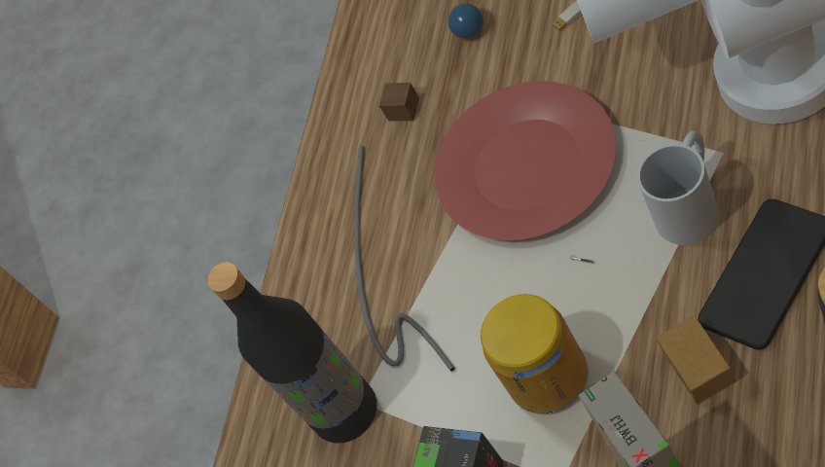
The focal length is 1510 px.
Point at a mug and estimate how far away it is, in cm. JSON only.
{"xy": [675, 180], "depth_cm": 159.2}
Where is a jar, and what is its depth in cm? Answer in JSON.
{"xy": [533, 353], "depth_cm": 144.6}
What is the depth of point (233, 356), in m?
2.81
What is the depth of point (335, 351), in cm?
151.3
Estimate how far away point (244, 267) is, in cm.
290.5
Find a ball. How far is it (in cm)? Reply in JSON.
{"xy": [465, 20], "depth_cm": 178.7}
